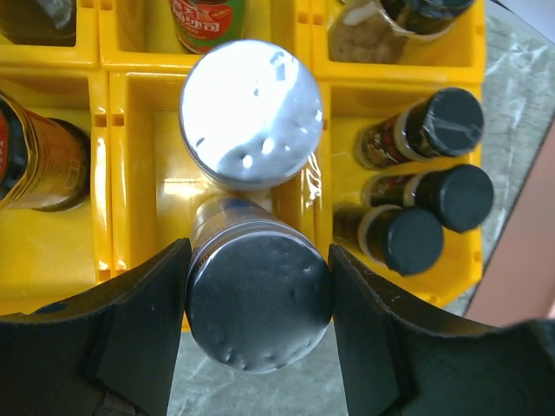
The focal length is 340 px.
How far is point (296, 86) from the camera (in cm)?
13.4
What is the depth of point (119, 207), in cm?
19.3
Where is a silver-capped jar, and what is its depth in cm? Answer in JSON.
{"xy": [251, 116], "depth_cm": 13.2}
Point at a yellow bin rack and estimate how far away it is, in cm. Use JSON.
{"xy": [149, 195], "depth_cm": 24.5}
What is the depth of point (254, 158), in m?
0.13
